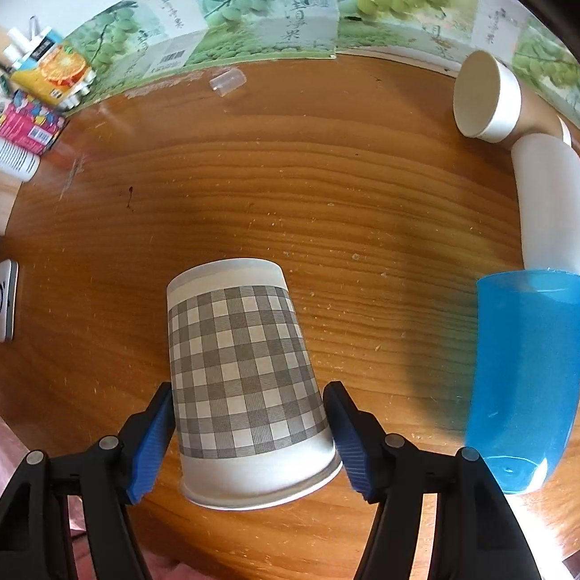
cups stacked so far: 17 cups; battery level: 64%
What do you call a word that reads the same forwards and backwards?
A word that reads the same in both directions is called a palindrome.
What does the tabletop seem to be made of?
Wood
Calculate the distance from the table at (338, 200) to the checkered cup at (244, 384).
11.8 cm.
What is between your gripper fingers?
A checkered cup
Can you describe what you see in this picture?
A checkered cup sits between two black and blue gripper fingers above a wooden table, with other cups on the right and colourful packages at the upper left.
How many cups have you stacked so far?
I have stacked 17 cups so far.
